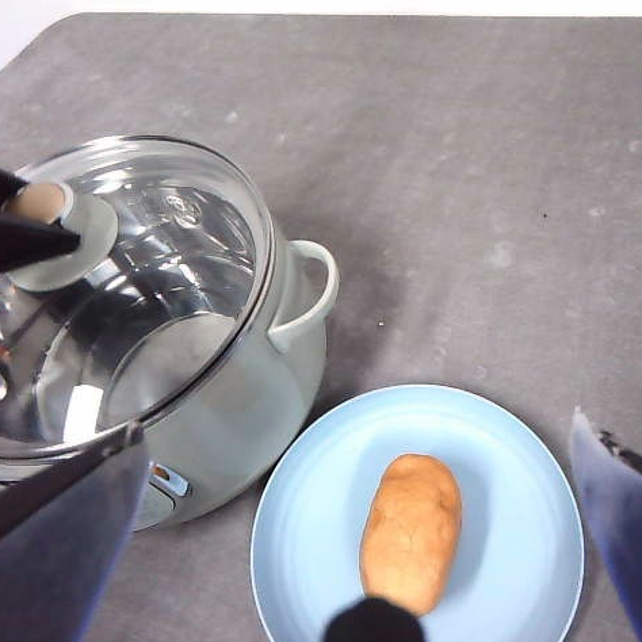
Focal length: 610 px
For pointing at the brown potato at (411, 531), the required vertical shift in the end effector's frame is down.
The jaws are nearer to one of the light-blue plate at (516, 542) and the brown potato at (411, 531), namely the brown potato.
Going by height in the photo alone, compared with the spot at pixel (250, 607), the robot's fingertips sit higher.
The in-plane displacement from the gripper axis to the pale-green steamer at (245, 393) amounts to 2.7 in to the left and 3.8 in down.
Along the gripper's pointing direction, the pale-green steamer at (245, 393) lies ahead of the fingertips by 8.1 in.
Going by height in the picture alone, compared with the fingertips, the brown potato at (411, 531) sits lower.
